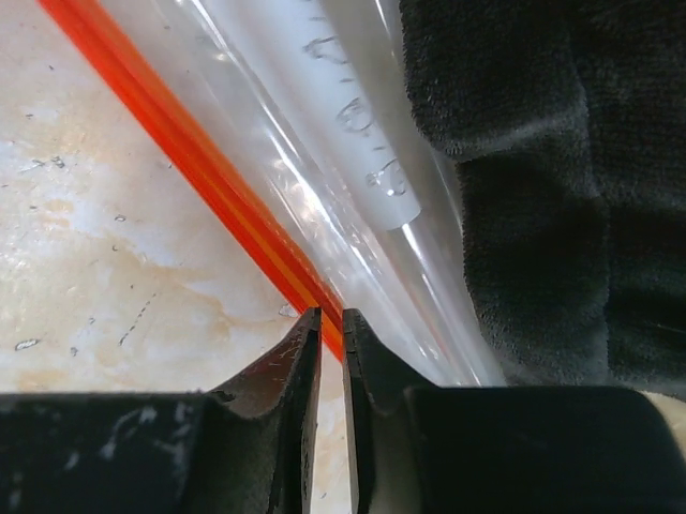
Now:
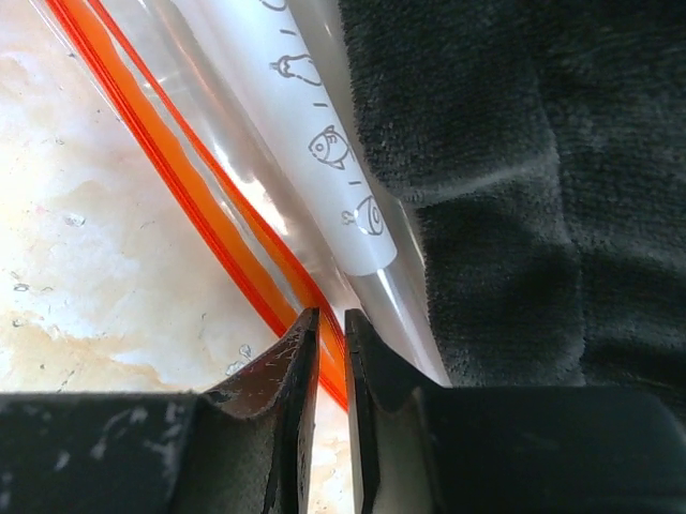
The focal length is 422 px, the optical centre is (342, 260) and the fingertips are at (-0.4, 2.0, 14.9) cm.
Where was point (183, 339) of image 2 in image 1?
[246, 276]
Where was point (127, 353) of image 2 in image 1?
[198, 283]
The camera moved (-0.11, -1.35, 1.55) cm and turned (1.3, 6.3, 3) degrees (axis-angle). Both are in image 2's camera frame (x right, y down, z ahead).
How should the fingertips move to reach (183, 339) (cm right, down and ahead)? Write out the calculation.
In image 1: (246, 276)
Lens distortion: small
Without the rotation = (246, 276) rotated by (-1.3, -6.3, -3) degrees = (197, 293)
Disparity in y = 293 - 339 = -46 px
Pixels from centre = 293 - 260 = 33 px
Depth = (focal length * move down - pixels from centre * move ahead) / disparity = (422 * (-1.35) - 33 * 1.55) / (-46) = (-569.7 - 51.15) / (-46) = -620.85 / (-46) = 13.5 cm
Right of the camera = (x - centre x) * depth / focal length = (183 - 342) * 13.5 / 422 = -5.1 cm
Down from the camera = (y - centre y) * depth / focal length = (339 - 260) * 13.5 / 422 = 2.5 cm
Offset = (right, down, depth) - fingertips = (-5.1, 2.5, 13.5) - (-0.4, 2.0, 14.9) = (-4.7, 0.5, -1.4) cm
Would closing now pinch that exact spot? maybe
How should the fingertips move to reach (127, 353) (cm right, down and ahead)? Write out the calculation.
In image 1: (198, 283)
Lens distortion: small
Without the rotation = (198, 283) rotated by (-1.3, -6.3, -3) degrees = (145, 303)
Disparity in y = 303 - 353 = -50 px
Pixels from centre = 303 - 260 = 43 px
Depth = (focal length * move down - pixels from centre * move ahead) / disparity = (422 * (-1.35) - 43 * 1.55) / (-50) = (-569.7 - 66.65) / (-50) = -636.35 / (-50) = 12.7 cm
Right of the camera = (x - centre x) * depth / focal length = (127 - 342) * 12.7 / 422 = -6.5 cm
Down from the camera = (y - centre y) * depth / focal length = (353 - 260) * 12.7 / 422 = 2.8 cm
Offset = (right, down, depth) - fingertips = (-6.5, 2.8, 12.7) - (-0.4, 2.0, 14.9) = (-6.1, 0.8, -2.2) cm
Would closing now pinch that exact spot? no
